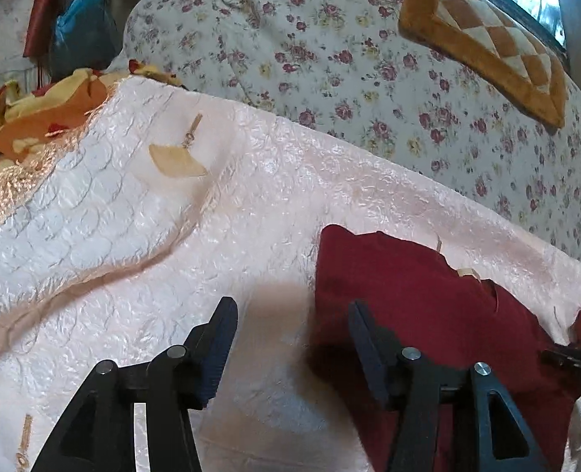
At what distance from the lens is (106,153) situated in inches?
7.74

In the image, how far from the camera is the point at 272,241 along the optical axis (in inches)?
9.87

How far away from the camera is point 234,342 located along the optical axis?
0.529 ft

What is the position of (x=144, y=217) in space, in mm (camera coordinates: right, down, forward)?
(-131, -17, 202)

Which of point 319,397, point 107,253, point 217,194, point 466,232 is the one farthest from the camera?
point 466,232

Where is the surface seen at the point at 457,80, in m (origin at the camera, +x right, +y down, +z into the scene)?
(0.276, -0.262, 0.299)

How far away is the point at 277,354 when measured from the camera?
0.157 meters

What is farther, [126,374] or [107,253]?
[107,253]

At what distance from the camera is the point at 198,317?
17.2cm

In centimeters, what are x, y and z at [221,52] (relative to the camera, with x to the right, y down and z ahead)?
(-11.7, -31.4, 34.2)

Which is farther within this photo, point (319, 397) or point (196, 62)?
point (196, 62)

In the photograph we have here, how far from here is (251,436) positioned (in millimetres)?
110

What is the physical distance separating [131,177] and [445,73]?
0.471 meters

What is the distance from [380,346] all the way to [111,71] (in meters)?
0.708

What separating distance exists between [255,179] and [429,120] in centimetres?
28.4

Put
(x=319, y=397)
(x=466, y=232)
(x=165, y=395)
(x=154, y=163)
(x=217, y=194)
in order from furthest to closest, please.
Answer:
(x=466, y=232) → (x=217, y=194) → (x=154, y=163) → (x=319, y=397) → (x=165, y=395)

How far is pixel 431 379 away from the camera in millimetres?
60

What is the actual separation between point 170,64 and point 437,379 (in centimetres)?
53.9

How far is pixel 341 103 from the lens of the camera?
344mm

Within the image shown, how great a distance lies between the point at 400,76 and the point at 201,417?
477 mm

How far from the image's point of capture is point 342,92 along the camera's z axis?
345mm

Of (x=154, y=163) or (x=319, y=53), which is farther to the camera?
(x=319, y=53)

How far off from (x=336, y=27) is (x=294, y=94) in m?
0.157
